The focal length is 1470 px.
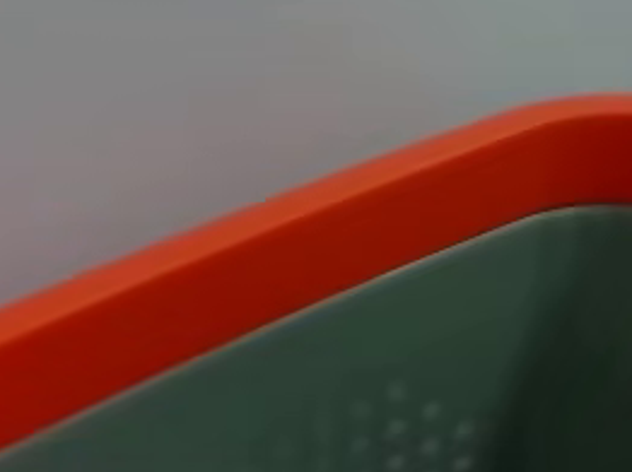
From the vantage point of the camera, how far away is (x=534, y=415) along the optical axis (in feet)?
1.155

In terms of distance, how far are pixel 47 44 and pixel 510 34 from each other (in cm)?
13.4

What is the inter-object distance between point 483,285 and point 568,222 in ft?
0.079

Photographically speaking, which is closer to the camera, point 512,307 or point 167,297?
point 167,297

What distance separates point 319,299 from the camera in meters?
0.292

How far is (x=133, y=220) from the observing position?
0.302 m

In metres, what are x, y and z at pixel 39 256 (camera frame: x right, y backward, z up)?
(-0.054, -0.289, -0.004)

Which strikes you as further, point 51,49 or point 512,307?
point 512,307

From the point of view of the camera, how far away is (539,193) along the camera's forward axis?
321 mm

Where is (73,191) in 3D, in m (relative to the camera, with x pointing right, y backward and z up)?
(-0.048, -0.289, 0.009)

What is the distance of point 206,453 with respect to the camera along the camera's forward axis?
0.947 feet

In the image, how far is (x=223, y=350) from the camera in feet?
0.919

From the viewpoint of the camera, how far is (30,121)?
0.275 meters

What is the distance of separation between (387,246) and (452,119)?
0.237 feet

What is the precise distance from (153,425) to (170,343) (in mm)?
17

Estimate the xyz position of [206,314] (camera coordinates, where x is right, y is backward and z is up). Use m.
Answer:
(-0.021, -0.274, -0.015)

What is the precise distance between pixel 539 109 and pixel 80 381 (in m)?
0.121

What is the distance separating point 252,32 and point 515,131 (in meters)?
0.059

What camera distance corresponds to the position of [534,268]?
1.078 ft

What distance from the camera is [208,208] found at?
12.44 inches
